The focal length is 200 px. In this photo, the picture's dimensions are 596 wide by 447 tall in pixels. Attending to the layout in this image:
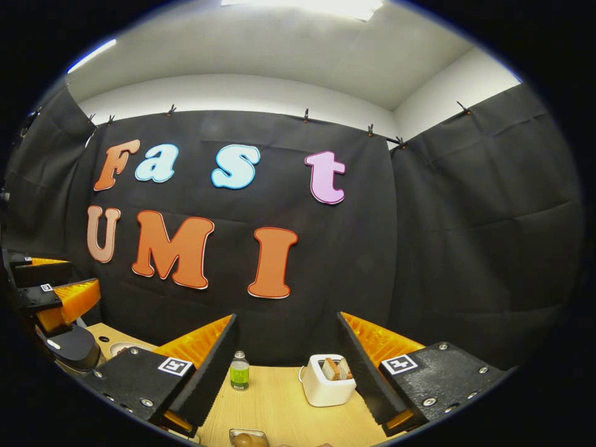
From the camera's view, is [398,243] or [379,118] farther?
[379,118]

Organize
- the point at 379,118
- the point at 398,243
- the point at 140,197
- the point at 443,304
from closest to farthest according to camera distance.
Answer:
the point at 443,304 → the point at 140,197 → the point at 398,243 → the point at 379,118

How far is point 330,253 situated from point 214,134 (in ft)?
2.674

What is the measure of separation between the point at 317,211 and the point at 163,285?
2.350 ft

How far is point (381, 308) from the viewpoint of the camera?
75.1 cm

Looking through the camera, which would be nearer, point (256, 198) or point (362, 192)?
point (256, 198)

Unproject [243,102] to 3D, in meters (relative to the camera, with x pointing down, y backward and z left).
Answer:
(-1.771, -2.035, 0.659)

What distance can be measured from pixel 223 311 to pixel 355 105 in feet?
10.704

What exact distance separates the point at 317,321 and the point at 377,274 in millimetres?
341

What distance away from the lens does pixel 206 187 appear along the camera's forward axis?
73.3 cm

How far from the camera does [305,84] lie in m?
2.379

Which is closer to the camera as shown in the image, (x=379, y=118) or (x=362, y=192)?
(x=362, y=192)

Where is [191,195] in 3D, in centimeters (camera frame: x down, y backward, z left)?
(-12.8, -70.9, 42.3)

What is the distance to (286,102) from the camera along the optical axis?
2.191 m

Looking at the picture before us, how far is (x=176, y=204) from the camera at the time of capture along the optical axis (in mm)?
683

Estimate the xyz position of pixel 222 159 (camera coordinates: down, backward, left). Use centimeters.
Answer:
(-32.1, -78.5, 32.5)

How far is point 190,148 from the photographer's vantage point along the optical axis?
0.757 m

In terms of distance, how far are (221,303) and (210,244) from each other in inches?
10.26

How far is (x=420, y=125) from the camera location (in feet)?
6.435

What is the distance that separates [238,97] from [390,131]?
7.244ft

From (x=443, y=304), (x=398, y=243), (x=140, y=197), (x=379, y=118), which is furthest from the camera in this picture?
(x=379, y=118)

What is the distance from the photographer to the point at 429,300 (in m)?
0.619

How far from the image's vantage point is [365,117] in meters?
2.421
